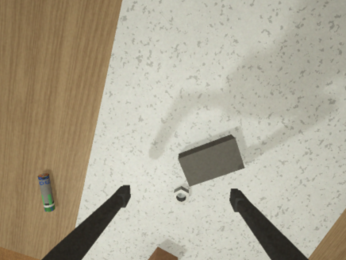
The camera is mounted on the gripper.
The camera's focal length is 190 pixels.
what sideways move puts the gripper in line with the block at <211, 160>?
2.9 cm to the right
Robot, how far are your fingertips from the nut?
4.8 cm
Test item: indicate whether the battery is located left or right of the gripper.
Left
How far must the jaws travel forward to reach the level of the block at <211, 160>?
2.4 cm
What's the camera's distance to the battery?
21.3 cm
